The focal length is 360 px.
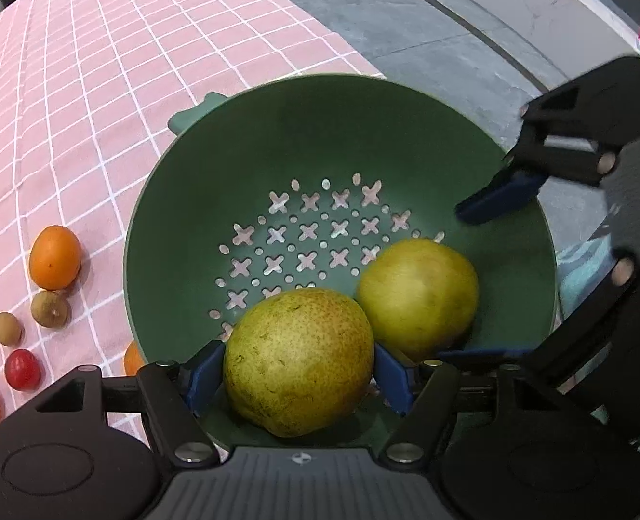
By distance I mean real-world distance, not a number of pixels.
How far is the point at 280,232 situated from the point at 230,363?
0.356ft

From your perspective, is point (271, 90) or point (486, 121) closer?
point (271, 90)

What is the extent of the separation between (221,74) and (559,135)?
272 millimetres

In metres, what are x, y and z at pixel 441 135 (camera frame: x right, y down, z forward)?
(0.068, -0.069, 0.185)

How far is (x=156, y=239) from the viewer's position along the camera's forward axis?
0.151 m

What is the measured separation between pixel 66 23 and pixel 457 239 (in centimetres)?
57.5

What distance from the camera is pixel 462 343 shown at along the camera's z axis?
0.182 meters

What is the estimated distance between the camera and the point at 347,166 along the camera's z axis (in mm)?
220

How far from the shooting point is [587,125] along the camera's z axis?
99 mm

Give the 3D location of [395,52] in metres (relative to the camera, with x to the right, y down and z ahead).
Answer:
(0.226, -0.597, 0.907)

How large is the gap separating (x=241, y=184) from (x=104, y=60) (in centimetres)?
27.4

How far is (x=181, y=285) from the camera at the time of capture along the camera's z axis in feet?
0.540

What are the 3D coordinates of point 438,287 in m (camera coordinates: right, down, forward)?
(0.054, 0.012, 0.160)

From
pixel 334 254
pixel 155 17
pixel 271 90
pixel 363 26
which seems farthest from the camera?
pixel 363 26

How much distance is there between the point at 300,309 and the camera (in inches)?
5.16

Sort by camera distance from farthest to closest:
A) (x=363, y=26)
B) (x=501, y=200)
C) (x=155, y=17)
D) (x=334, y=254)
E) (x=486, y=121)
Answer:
(x=363, y=26)
(x=486, y=121)
(x=155, y=17)
(x=334, y=254)
(x=501, y=200)

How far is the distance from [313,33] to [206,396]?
33.9 centimetres

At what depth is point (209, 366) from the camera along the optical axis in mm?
117

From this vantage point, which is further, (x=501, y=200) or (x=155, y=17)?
(x=155, y=17)

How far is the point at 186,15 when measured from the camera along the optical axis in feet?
1.072

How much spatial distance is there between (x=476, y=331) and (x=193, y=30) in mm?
382

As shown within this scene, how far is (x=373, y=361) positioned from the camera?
0.139 meters

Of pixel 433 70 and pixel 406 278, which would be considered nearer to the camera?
pixel 406 278
